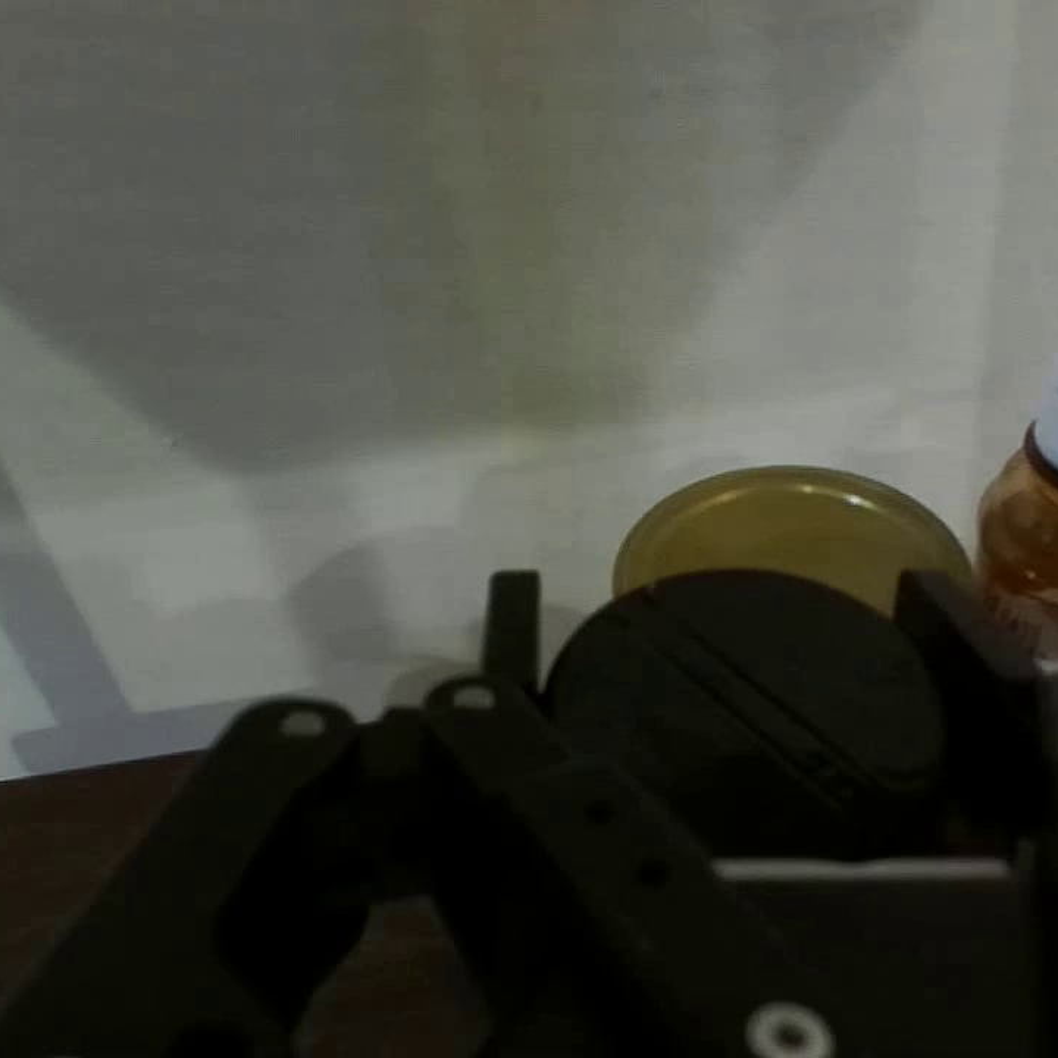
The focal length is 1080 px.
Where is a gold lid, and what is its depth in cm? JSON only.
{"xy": [814, 523], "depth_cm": 22.8}
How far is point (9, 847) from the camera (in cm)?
32.1
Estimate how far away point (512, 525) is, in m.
0.437
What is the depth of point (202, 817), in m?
0.101
